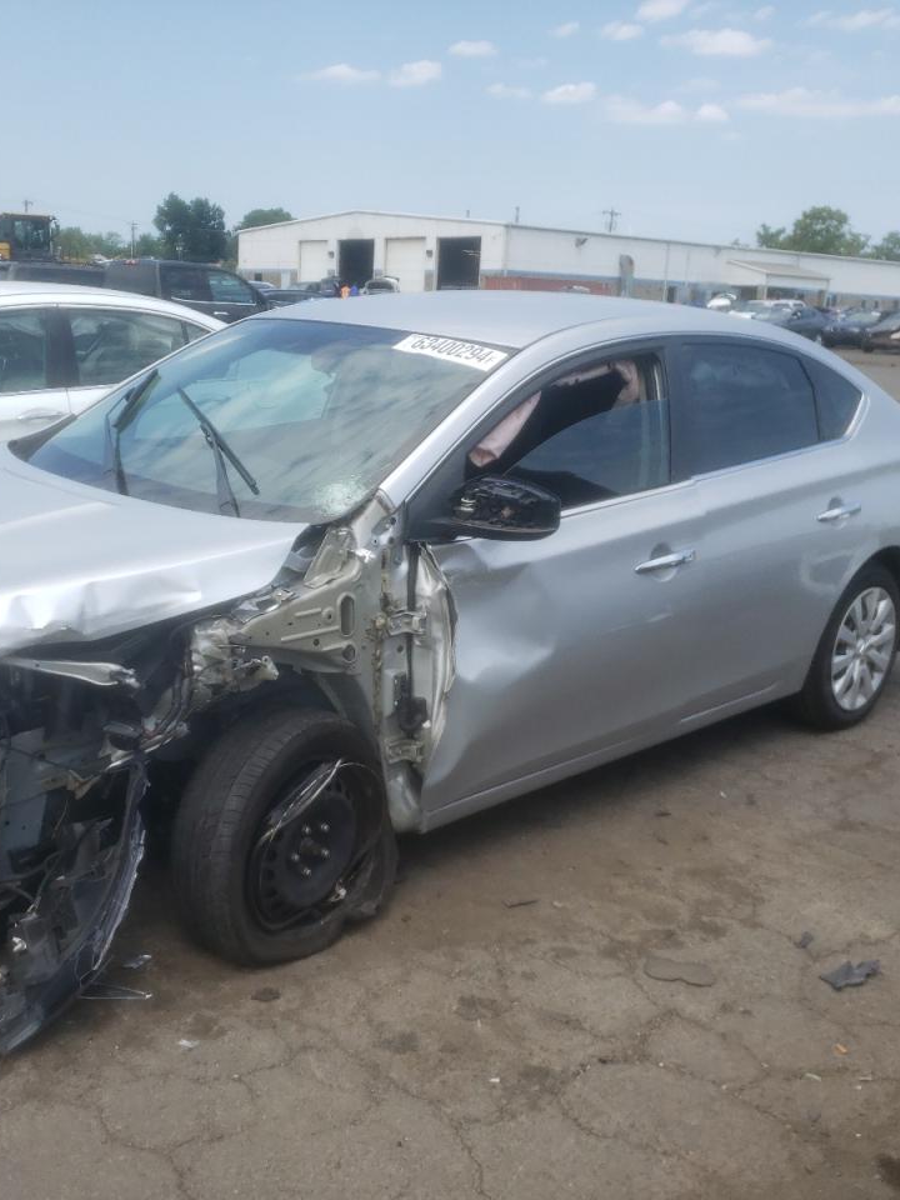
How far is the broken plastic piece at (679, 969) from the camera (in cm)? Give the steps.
Edge pixels: (643, 965), (716, 978)
Real size: about 20.4 cm
Size in pixels = sqrt((716 - 643)^2 + (978 - 965)^2) = 74 px
Focal length: about 1280 px
Depth = focal length * real size / size in pixels = 1280 * 20.4 / 74 = 352.9 cm
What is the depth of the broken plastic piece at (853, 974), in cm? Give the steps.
Edge pixels: (820, 978), (879, 965)
Real size: about 17.0 cm
Size in pixels = sqrt((879 - 820)^2 + (978 - 965)^2) = 60 px
Depth = focal length * real size / size in pixels = 1280 * 17.0 / 60 = 362.7 cm
